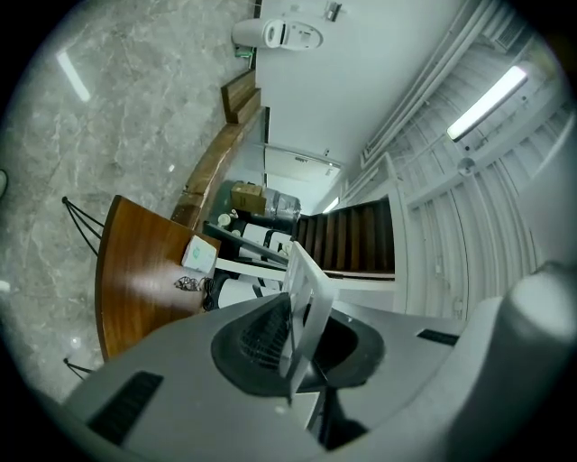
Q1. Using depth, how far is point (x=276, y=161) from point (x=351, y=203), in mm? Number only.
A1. 2309

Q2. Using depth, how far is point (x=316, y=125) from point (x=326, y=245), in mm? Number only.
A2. 2524

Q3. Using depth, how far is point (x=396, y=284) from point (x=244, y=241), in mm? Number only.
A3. 1948

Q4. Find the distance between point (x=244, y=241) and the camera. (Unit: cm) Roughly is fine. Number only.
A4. 124

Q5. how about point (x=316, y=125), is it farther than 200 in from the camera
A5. no

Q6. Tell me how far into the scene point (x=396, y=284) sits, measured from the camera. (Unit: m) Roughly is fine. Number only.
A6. 1.47

